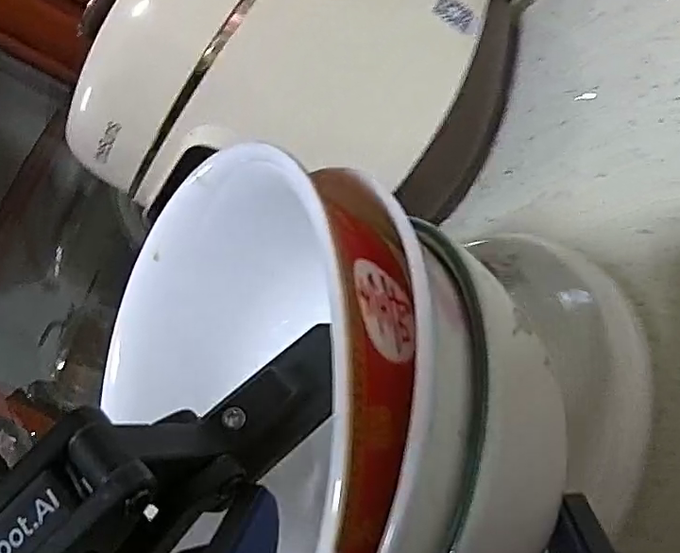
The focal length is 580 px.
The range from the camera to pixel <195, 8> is 24.2 centimetres.
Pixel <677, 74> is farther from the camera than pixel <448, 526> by 12.9 centimetres.
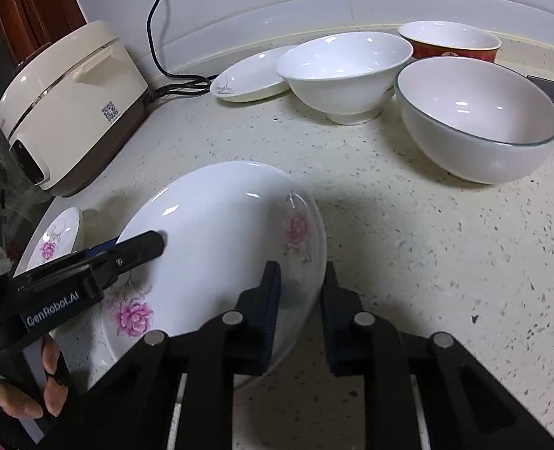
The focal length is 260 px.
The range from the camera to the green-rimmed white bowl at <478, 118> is 12.9 centimetres.
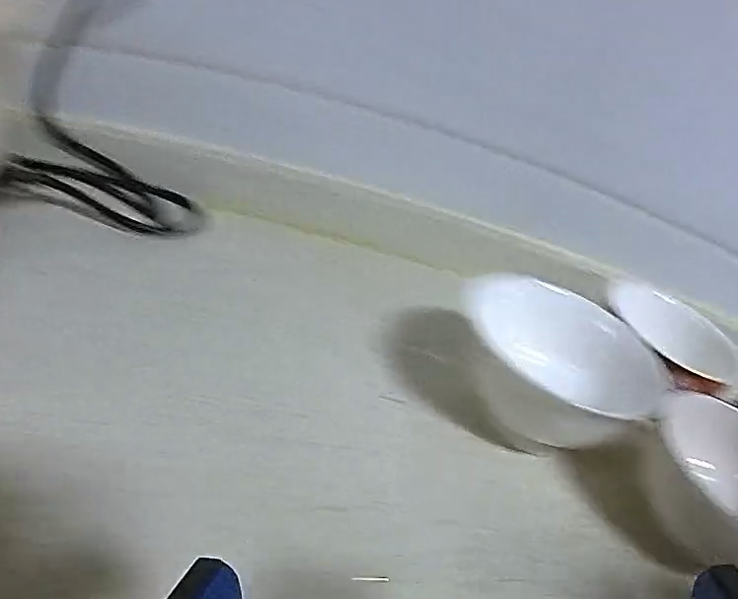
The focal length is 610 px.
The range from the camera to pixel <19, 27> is 36.0 centimetres.
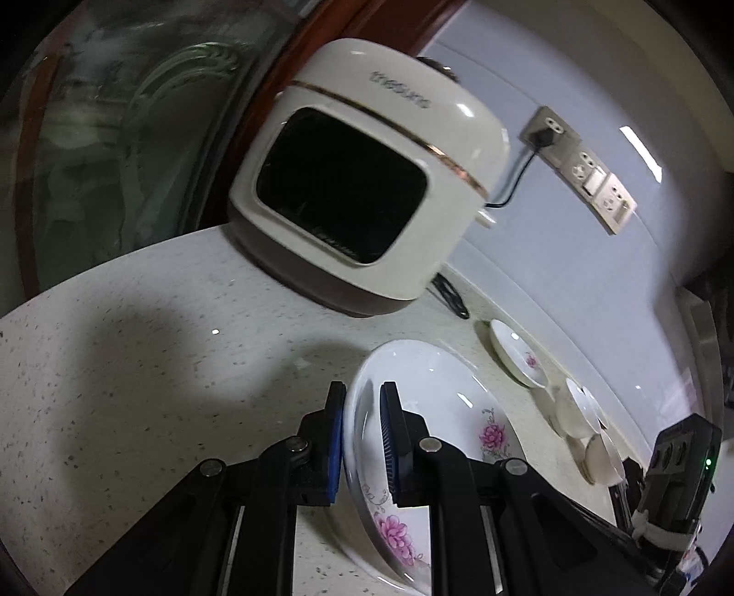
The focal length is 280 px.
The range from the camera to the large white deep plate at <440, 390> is 17.4 centimetres.
